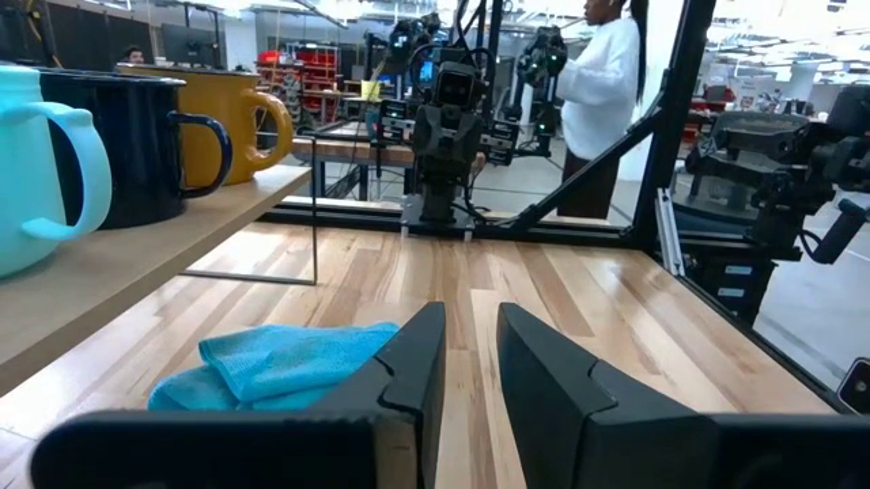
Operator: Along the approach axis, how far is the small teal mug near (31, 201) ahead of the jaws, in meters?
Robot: approximately 0.09 m
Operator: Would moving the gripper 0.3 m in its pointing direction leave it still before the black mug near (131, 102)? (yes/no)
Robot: no
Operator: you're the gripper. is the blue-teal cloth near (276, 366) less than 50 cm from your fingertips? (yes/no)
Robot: yes
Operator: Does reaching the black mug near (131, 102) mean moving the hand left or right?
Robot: left
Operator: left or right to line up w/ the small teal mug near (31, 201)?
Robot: left
